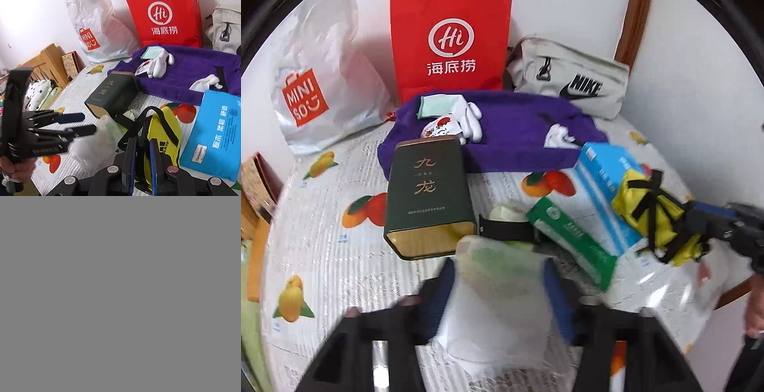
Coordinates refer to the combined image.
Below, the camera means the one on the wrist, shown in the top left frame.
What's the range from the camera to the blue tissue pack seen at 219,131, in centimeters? About 15.6 centimeters.
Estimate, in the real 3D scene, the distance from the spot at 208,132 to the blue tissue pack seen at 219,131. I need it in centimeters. I get 1.6 centimeters.
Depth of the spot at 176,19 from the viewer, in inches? Around 14.4 inches.
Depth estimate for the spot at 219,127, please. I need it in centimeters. It's about 15.9 centimeters away.
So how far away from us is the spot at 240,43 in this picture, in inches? It's about 10.3 inches away.
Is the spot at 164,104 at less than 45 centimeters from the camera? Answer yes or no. yes
